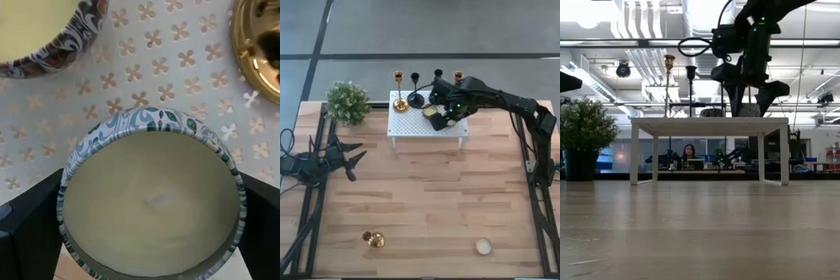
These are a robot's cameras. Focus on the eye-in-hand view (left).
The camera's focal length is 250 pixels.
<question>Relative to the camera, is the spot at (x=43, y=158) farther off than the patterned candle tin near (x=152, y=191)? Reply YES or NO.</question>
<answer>YES.</answer>
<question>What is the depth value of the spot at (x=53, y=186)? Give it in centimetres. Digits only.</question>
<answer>8.5</answer>
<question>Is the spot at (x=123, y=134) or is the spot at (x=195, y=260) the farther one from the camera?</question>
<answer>spot at (x=195, y=260)</answer>
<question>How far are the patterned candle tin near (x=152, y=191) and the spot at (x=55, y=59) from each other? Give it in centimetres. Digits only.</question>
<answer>5.2</answer>
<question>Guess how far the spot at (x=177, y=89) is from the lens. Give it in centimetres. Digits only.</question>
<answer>10.4</answer>
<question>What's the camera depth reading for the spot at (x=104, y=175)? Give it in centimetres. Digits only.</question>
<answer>8.2</answer>
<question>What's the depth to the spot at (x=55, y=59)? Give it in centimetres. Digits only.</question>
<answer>7.5</answer>
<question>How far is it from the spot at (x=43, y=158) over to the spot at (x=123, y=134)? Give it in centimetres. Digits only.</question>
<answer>5.7</answer>
